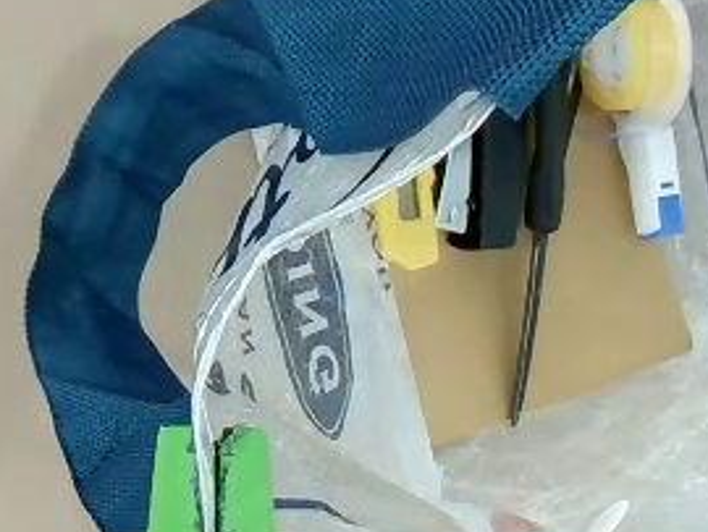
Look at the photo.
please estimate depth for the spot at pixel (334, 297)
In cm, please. 30.5
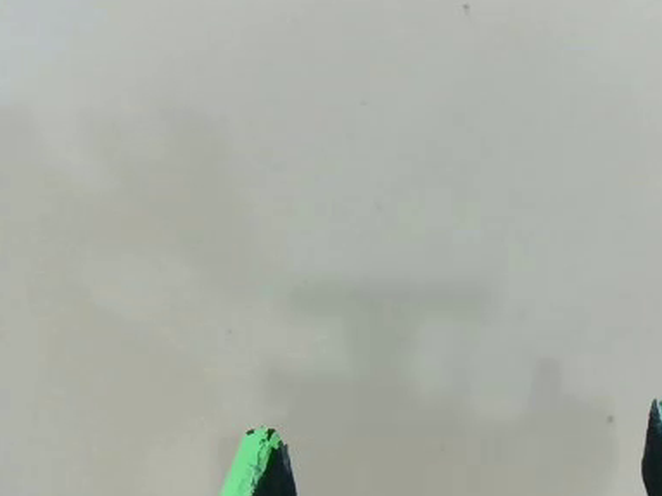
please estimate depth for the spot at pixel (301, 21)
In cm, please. 26.3
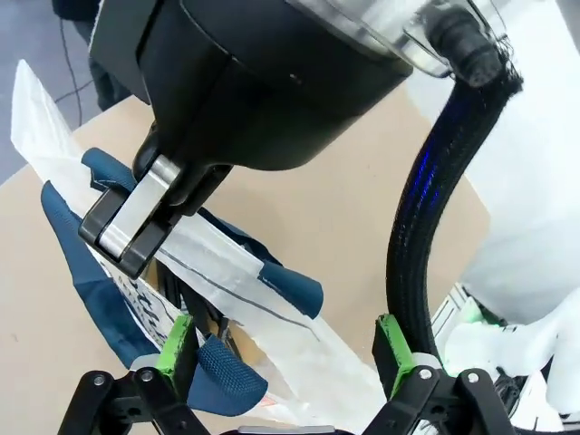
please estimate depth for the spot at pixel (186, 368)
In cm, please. 11.5
